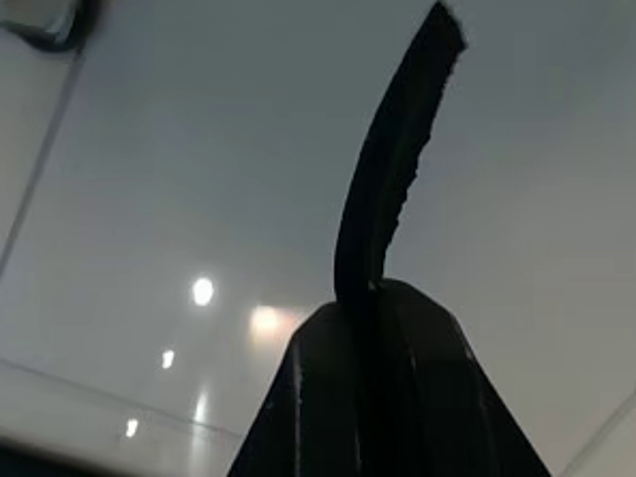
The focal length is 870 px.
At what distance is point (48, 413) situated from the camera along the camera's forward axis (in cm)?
81.0

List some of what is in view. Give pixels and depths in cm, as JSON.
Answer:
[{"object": "thin dark strip", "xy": [397, 150], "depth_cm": 9.8}]

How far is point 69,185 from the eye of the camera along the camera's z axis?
2.216ft

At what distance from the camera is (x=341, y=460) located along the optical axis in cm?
7.6

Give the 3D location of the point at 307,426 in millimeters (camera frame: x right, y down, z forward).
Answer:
(-1, 17, 79)

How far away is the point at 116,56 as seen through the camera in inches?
24.58

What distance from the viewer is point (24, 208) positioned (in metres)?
0.690

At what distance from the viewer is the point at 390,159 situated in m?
0.098

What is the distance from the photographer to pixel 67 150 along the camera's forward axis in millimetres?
665

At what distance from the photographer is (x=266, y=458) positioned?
7.9cm

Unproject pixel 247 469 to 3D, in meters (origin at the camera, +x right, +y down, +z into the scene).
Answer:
(-0.006, 0.021, 0.078)
